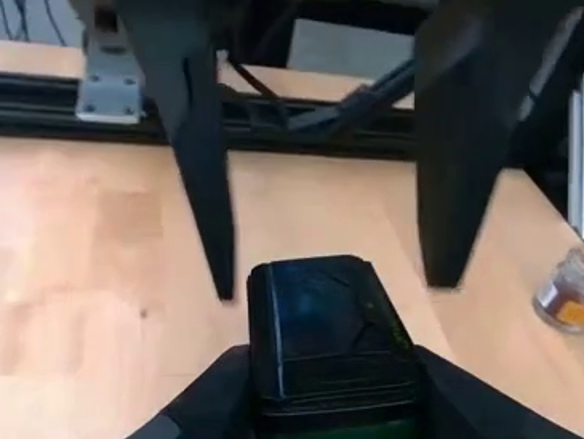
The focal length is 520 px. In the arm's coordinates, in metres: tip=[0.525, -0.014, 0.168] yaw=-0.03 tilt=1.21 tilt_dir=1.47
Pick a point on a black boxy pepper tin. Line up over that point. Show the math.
Black boxy pepper tin: at (325, 340)
Spot straight below the gripper: (325, 377)
Offset right in the picture ~ -0.004 m
Offset up in the picture ~ -0.003 m
Picture right, in the arm's axes = (cos(yaw), sin(yaw)) = (cos(-0.03), sin(-0.03)) = (1.000, -0.030)
Picture up, in the arm's axes = (-sin(yaw), cos(yaw)) = (0.030, 1.000)
Move = offset right * picture right + offset up * picture up = -0.004 * (1.000, -0.030) + (-0.003) * (0.030, 1.000) = (-0.004, -0.003) m
Goal = tip + move = (0.525, -0.014) + (-0.004, -0.003) = (0.521, -0.017) m
Length of the move = sqrt((-0.004)**2 + (-0.003)**2) = 0.005 m
Lined up before moving (within 0.02 m)? 0.005 < 0.02, so yes
